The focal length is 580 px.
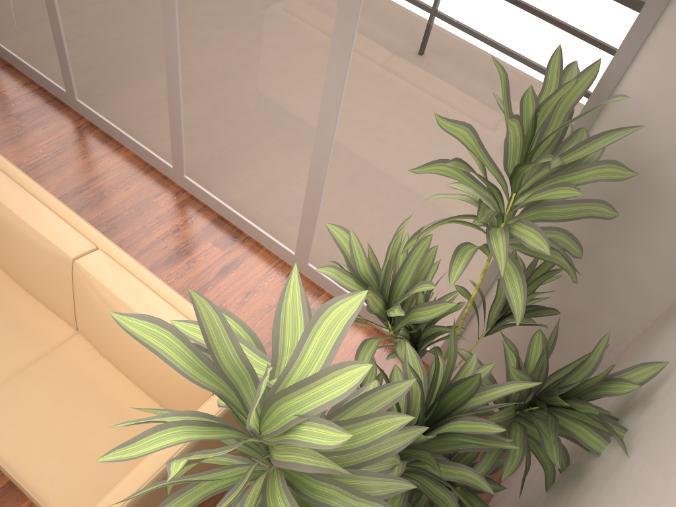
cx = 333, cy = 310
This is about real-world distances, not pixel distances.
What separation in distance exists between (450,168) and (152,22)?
82.6 inches

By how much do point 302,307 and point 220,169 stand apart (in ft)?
8.49

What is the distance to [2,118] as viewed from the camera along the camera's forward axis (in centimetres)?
392

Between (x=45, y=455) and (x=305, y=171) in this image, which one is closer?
(x=45, y=455)

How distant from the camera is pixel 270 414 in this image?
3.25 ft

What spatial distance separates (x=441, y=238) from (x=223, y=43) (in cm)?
140

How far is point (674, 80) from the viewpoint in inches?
68.8

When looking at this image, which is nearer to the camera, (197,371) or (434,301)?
(197,371)

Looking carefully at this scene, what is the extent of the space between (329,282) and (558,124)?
6.38 ft

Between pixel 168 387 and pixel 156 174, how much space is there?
2.00m

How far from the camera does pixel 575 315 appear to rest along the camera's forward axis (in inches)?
98.4

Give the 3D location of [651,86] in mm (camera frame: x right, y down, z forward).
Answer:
(979, -690, 1795)

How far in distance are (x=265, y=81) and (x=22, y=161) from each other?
6.29 feet

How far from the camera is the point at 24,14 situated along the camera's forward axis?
12.2ft

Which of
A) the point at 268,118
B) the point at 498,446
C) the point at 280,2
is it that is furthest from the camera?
the point at 268,118

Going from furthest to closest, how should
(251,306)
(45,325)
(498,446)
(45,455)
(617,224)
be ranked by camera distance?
1. (251,306)
2. (45,325)
3. (45,455)
4. (617,224)
5. (498,446)

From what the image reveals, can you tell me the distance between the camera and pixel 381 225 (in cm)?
289

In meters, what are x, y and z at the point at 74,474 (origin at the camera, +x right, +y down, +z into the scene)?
(-1.00, 0.64, 2.26)

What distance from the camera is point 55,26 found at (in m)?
3.58

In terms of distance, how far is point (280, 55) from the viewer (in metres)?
2.63

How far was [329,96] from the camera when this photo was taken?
2588mm

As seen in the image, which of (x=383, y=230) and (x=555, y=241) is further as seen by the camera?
(x=383, y=230)

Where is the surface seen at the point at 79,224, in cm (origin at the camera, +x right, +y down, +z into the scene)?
(-109, -37, 250)
